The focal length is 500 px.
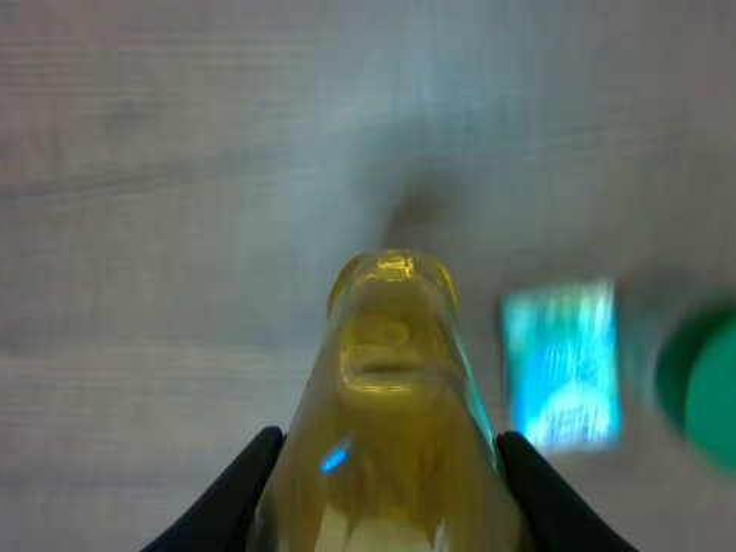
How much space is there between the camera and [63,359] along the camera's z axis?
279mm

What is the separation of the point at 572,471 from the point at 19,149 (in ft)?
1.089

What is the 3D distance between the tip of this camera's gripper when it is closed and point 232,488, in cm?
3.6

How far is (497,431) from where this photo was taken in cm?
26.5

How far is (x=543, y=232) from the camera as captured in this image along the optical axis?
24.1 cm

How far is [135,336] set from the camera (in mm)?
272

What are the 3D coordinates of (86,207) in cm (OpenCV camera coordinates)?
(-14.0, -3.4, 26.0)

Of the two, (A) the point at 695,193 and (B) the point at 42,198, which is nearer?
(A) the point at 695,193

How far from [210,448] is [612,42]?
0.959ft

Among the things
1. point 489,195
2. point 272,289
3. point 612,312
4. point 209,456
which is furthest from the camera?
point 209,456

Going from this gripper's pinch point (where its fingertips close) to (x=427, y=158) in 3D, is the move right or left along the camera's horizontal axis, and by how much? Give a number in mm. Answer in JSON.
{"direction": "right", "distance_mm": 21}

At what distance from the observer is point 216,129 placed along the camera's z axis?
24.6cm

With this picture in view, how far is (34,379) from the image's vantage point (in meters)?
0.283

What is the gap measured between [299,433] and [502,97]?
19.5 cm

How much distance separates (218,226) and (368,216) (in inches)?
2.98

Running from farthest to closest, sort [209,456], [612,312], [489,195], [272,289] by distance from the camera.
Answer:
1. [209,456]
2. [272,289]
3. [489,195]
4. [612,312]

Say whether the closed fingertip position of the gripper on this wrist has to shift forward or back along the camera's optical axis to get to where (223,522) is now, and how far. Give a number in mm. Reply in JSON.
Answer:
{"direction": "back", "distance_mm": 31}

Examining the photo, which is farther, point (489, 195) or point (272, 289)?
point (272, 289)

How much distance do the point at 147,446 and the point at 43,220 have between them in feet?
0.434

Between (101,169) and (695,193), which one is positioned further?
(101,169)

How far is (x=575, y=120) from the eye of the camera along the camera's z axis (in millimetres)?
229

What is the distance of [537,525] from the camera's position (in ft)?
0.213

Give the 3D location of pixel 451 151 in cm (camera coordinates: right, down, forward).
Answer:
(4.1, -6.0, 23.7)

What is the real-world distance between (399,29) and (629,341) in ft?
0.606

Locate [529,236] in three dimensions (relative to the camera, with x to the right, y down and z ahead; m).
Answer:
(0.081, -0.020, 0.242)

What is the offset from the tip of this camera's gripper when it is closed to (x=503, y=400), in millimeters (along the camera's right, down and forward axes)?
(65, 32, 166)

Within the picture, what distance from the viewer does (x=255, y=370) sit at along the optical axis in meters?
0.270
